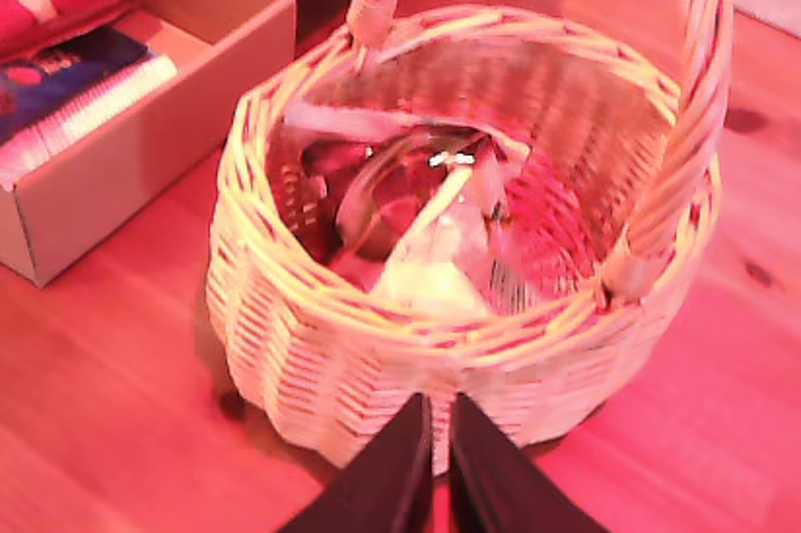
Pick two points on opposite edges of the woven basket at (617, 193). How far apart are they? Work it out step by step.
Real size ~ 18.2 cm
Edges: (338, 31), (693, 274)
Apparent size = sqrt((693 - 338)**2 + (274 - 31)**2) = 430 px
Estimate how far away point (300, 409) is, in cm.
34.6
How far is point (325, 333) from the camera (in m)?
0.31
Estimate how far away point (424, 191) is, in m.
0.39
